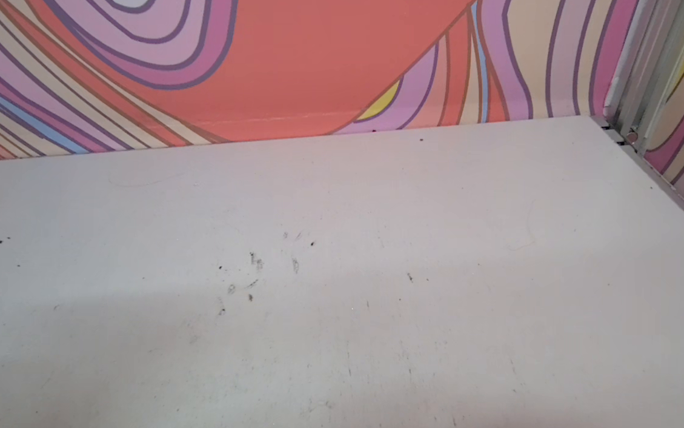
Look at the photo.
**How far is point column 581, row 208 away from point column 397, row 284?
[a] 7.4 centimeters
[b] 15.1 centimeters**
b

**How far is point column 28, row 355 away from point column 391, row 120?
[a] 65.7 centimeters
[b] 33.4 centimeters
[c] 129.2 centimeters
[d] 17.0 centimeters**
b

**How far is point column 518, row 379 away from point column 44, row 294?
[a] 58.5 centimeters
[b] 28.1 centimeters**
b

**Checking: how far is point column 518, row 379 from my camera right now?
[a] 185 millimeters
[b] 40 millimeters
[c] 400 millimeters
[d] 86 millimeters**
a

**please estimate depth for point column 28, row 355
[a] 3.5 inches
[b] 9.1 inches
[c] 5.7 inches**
b

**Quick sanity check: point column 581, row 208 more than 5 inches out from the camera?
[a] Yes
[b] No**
a

